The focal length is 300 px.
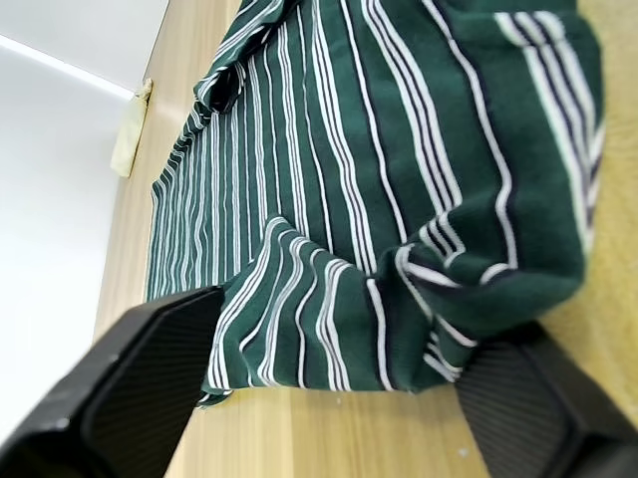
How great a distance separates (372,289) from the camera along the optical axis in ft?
0.312

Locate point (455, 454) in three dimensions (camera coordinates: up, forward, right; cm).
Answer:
(-5.8, 9.0, 3.9)

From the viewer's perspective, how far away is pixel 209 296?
3.41 inches

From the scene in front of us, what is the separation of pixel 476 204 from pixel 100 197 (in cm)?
88.4

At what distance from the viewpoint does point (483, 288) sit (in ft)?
0.212

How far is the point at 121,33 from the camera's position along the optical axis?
29.97 inches

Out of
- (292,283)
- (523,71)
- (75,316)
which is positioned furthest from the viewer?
(75,316)

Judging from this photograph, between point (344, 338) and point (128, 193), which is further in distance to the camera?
point (128, 193)

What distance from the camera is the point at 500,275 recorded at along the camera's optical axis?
0.069 meters

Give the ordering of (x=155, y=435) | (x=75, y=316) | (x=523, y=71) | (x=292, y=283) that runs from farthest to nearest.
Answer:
(x=75, y=316) → (x=292, y=283) → (x=523, y=71) → (x=155, y=435)

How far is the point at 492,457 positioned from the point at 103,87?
1121mm

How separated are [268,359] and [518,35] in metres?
0.137

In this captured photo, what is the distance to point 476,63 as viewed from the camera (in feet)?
0.310

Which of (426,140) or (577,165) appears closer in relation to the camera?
(577,165)

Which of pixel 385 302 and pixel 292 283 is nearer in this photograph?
pixel 385 302

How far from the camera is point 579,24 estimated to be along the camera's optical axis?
0.077 metres

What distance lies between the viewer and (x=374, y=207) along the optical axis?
11.8cm

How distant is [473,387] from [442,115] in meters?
0.083

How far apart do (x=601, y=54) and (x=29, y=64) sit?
43.50 inches

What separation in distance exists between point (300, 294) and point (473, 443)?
0.244ft

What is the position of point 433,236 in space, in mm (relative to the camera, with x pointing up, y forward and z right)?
(6, 90, 32)

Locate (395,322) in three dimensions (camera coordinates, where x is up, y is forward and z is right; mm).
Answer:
(-19, 90, 21)

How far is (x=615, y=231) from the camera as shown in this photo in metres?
0.070
